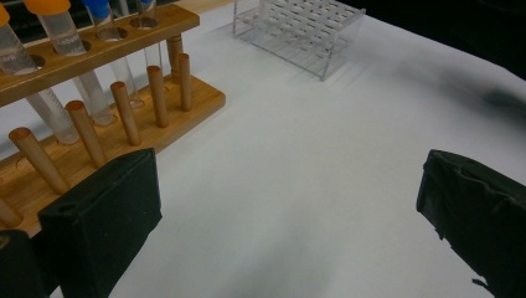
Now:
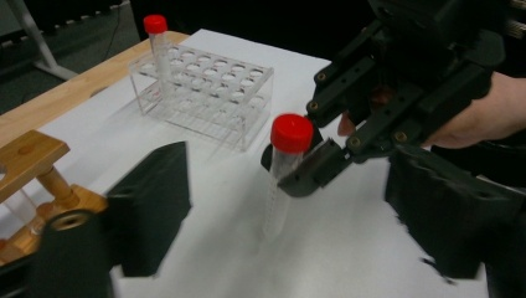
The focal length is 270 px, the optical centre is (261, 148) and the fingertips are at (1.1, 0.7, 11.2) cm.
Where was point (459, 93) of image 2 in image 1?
out of view
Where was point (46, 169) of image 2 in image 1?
[177, 36]
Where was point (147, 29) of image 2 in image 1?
out of view
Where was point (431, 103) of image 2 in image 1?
out of view
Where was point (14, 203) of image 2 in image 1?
[151, 52]
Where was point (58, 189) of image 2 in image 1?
[177, 60]
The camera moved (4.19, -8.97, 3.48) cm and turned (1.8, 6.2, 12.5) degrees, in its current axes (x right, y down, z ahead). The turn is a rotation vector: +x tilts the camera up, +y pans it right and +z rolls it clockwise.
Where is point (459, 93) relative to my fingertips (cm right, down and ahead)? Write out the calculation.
In image 1: out of view, so can't triangulate
Depth ~ 13.3 cm
Right of the camera ~ 9.9 cm
Down from the camera ~ -2.8 cm
Offset = (right, down, depth) - fingertips = (9.9, -2.8, 13.3) - (1.1, 0.7, 11.2) = (8.8, -3.5, 2.1) cm
Between the fingers? no
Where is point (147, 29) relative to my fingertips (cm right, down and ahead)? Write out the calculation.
In image 1: out of view, so can't triangulate
Depth ~ 26.9 cm
Right of the camera ~ -11.6 cm
Down from the camera ~ -12.0 cm
Offset = (right, down, depth) - fingertips = (-11.6, -12.0, 26.9) - (1.1, 0.7, 11.2) = (-12.7, -12.7, 15.7) cm
Between the fingers? no
